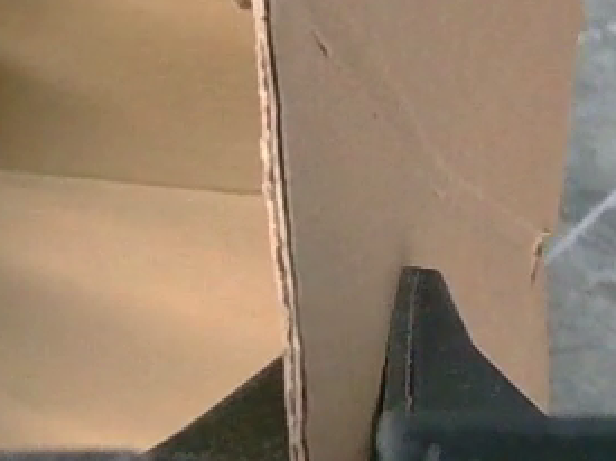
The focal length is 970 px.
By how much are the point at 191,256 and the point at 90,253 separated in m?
0.04

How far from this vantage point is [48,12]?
0.31 meters

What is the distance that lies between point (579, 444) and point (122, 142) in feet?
0.89

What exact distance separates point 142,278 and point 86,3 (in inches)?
3.36

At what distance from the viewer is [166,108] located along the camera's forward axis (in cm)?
28.9

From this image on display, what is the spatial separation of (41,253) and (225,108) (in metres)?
0.08

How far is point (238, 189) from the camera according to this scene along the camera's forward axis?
0.916ft

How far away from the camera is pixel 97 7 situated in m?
0.30

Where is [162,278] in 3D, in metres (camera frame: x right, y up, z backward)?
(-0.043, -0.014, -0.305)

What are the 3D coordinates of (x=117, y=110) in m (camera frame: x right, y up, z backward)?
(-0.055, 0.036, -0.295)

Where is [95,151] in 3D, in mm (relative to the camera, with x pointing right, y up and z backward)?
(-62, 24, -298)

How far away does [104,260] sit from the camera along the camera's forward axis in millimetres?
311

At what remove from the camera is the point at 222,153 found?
28.1 centimetres

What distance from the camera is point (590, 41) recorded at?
1.040 feet

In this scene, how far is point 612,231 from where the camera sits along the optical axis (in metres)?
0.32

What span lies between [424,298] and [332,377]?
0.03m

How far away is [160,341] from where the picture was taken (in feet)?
1.04
